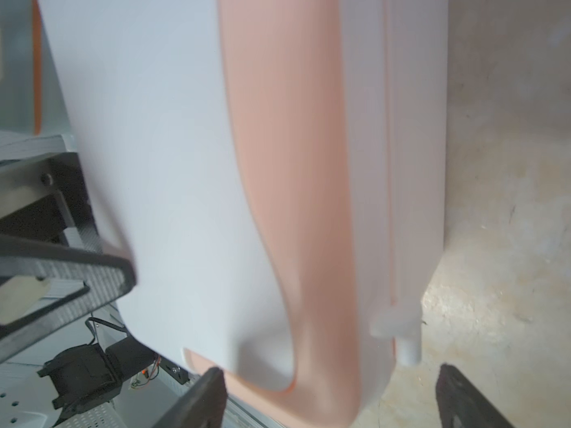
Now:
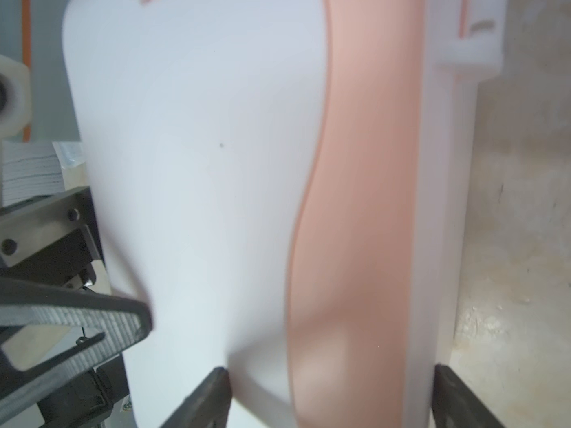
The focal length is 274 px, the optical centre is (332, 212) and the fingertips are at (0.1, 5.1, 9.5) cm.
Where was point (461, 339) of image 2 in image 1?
[463, 348]
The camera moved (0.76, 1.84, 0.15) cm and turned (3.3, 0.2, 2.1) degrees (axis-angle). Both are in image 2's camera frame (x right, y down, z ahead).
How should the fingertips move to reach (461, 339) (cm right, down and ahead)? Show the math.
In image 1: (463, 348)
Lens distortion: small
Corrected for the turn = (463, 348) rotated by (-3.3, -0.2, -2.1) degrees = (471, 363)
Shift in y = 363 − 339 = 24 px
Pixels from centre = 363 − 212 = 151 px
Depth = (focal length × move down − pixels from centre × move ahead) ÷ shift = (274 × 1.84 − 151 × 0.15) ÷ 24 = (504.16 − 22.65) ÷ 24 = 481.51 ÷ 24 = 20.1 cm
Right of the camera ≈ 9.4 cm
Down from the camera ≈ 8.6 cm
Offset = (right, down, depth) − fingertips = (9.4, 8.6, 20.1) − (0.1, 5.1, 9.5) = (9.3, 3.5, 10.6) cm
Between the fingers? no
